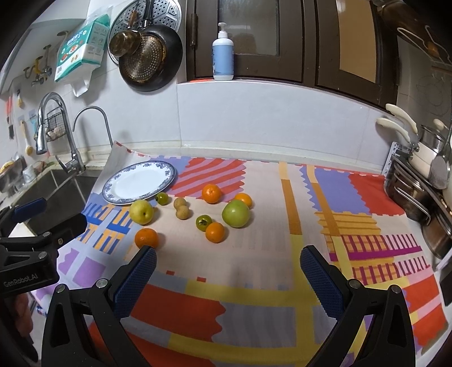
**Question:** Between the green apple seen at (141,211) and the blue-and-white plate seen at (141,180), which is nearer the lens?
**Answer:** green apple

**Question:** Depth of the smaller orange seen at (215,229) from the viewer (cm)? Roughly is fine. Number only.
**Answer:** 28

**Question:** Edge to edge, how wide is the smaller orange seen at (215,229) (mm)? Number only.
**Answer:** 31

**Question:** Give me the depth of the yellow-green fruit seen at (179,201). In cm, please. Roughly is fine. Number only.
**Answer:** 34

